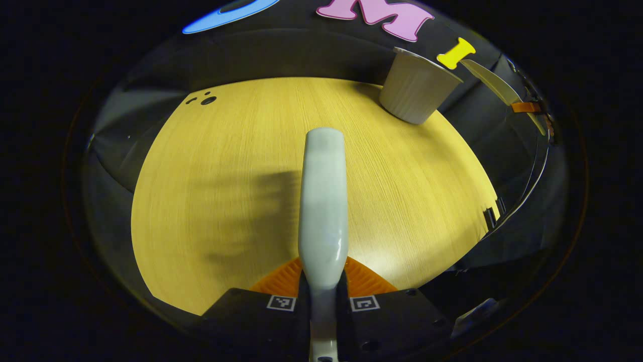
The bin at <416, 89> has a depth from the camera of 11 inches.
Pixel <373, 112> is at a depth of 15 inches.
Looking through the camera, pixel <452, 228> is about 10 inches away.
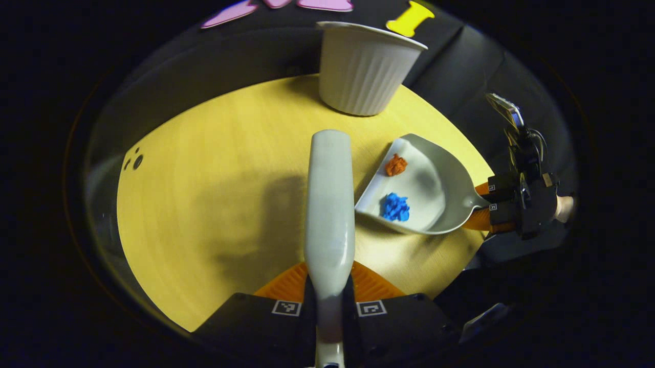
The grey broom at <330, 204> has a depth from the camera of 4 inches.
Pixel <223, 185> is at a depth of 9 inches.
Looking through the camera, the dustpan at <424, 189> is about 10 inches away.
